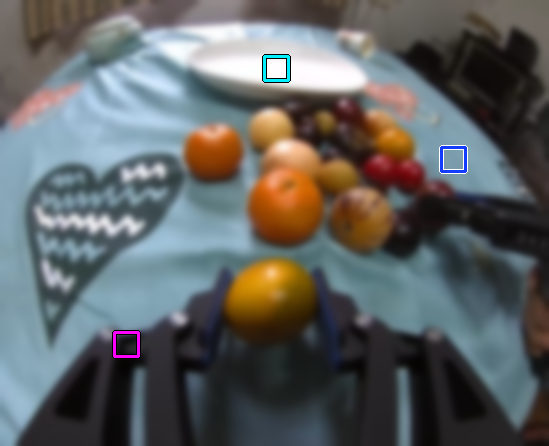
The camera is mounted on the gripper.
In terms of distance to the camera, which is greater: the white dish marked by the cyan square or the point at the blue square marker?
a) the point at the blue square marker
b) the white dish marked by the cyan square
b
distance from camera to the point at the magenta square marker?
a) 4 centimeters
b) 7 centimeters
b
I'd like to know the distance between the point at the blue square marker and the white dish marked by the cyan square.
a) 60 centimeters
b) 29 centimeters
b
